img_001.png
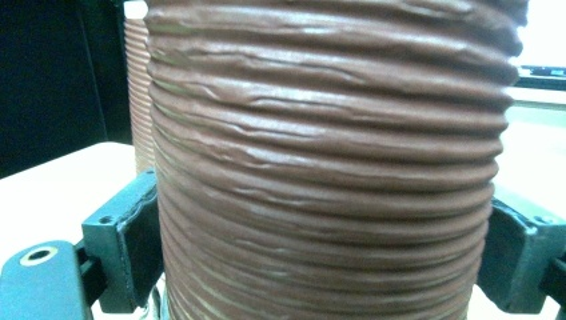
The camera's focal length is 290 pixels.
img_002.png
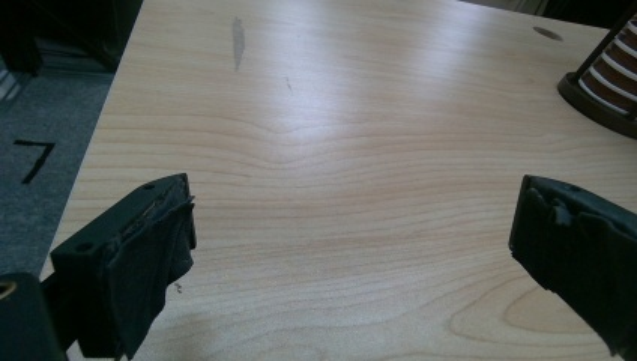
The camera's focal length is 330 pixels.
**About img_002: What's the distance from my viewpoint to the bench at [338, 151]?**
Close to 7.5 inches.

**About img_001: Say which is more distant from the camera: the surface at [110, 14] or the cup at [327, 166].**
I'd go with the surface at [110, 14].

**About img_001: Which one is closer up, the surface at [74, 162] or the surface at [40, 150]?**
The surface at [74, 162] is nearer the lens.

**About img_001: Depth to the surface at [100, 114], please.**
The camera is 52.9 inches from the surface at [100, 114].

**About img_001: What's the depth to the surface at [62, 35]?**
Close to 44.5 inches.

